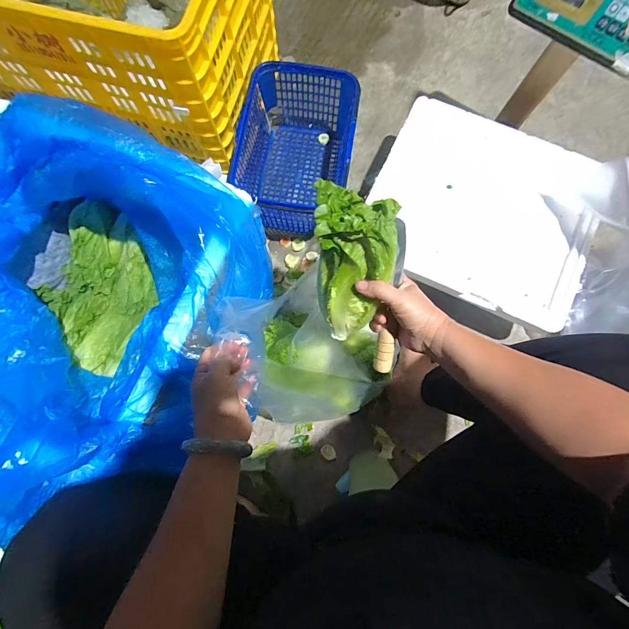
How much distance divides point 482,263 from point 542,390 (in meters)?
0.437

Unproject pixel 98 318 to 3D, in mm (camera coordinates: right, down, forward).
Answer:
(-440, 9, 665)

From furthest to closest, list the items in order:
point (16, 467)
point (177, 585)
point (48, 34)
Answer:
point (48, 34)
point (16, 467)
point (177, 585)

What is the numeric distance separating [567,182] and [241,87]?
2.344 ft

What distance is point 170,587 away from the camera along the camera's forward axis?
278 millimetres

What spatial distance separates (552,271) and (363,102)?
2.092ft

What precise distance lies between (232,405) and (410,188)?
22.96 inches

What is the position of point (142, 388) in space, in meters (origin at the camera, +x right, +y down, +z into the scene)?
(-0.223, 0.096, 0.423)

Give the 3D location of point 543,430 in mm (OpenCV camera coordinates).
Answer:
(212, 107, 301)

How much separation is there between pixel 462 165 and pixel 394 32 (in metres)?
0.524

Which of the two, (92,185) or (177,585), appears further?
(92,185)

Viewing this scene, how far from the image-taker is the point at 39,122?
1.499 ft

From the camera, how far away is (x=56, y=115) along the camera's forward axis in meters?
0.450

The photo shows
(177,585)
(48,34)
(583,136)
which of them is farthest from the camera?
(583,136)

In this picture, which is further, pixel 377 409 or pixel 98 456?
pixel 377 409

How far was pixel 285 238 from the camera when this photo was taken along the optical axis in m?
0.785

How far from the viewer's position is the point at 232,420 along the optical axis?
0.338 metres

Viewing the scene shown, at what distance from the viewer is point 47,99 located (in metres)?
0.455

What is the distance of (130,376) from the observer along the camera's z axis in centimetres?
46.2

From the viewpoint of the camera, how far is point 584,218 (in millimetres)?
669

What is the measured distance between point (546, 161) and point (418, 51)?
0.498 metres

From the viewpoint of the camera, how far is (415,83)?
89.6 cm

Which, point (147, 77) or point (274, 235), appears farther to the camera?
point (274, 235)
